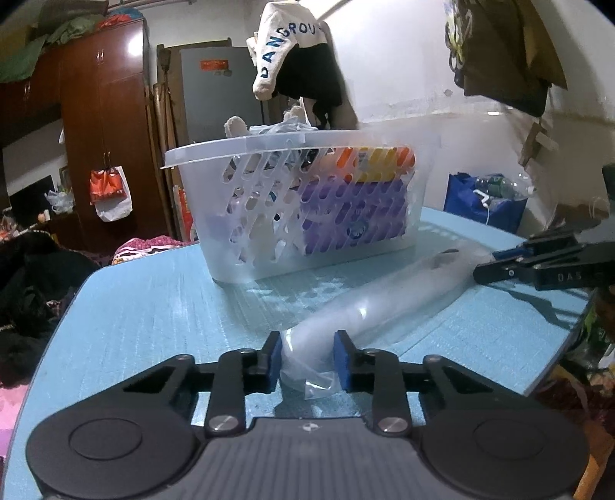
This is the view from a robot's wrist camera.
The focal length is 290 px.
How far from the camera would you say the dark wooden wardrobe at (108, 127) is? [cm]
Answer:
Around 167.1cm.
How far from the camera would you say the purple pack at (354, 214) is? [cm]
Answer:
Around 27.1cm.
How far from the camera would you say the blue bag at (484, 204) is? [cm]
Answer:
Around 65.5cm.
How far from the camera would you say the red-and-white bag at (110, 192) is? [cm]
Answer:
Around 182.0cm.
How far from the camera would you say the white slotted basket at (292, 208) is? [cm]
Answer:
Around 24.9cm.
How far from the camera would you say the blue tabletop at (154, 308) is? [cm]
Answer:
Around 23.3cm.
